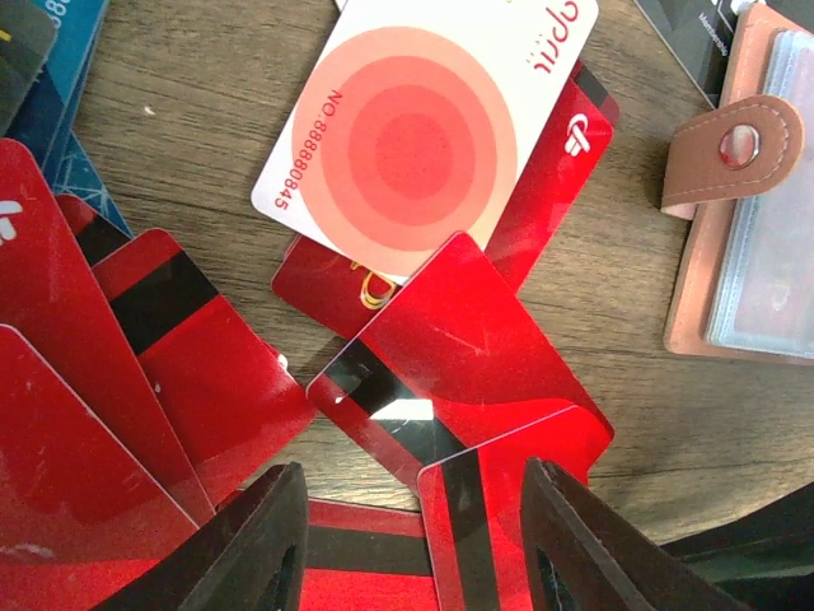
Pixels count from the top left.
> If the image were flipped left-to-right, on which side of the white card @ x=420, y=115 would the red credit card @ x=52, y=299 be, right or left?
right
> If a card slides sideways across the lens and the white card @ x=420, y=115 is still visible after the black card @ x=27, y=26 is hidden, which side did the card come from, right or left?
left
